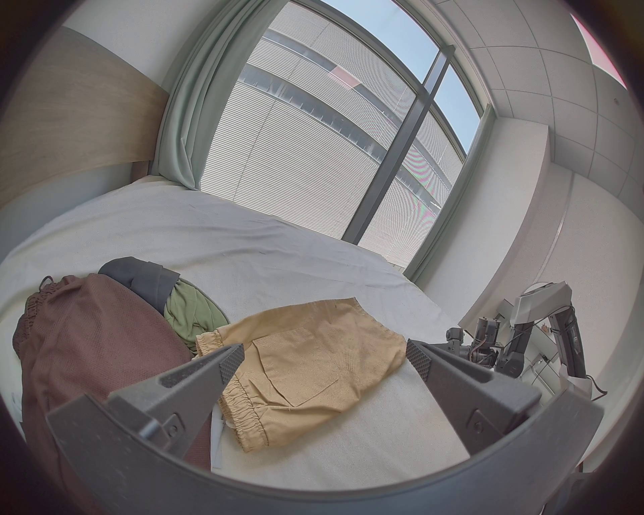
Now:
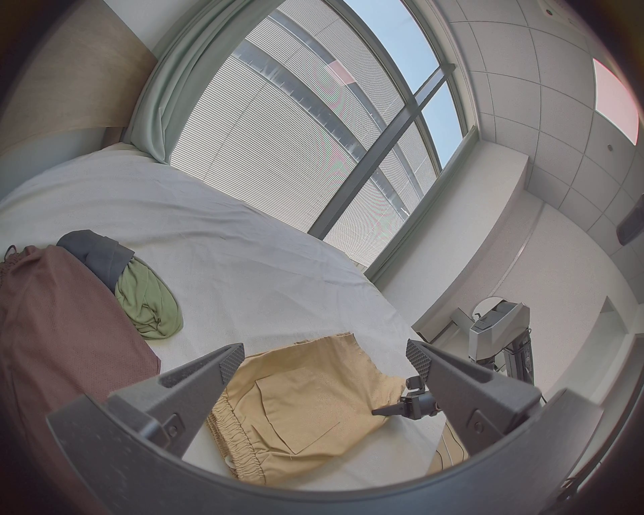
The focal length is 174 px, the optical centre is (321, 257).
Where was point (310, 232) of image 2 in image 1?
[344, 238]
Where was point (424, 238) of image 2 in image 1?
[460, 229]
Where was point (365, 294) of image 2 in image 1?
[407, 294]
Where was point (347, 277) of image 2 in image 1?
[388, 279]
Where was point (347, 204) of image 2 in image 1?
[377, 205]
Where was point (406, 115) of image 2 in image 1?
[419, 107]
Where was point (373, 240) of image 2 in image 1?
[408, 239]
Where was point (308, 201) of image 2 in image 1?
[338, 208]
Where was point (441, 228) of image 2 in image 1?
[476, 217]
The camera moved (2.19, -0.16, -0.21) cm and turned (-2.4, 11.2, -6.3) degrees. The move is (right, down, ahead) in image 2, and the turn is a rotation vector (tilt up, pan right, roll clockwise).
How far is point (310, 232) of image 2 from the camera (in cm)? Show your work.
In image 1: (344, 238)
Lens distortion: small
With the camera's turn undone = (344, 238) rotated by (2.4, -11.2, 6.3) degrees = (312, 232)
Disparity in x = 312 - 310 = 2 px, too small to triangulate
Depth: about 164.6 cm
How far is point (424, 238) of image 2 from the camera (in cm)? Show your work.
In image 1: (460, 229)
Lens distortion: too large to triangulate
Depth: about 199.0 cm
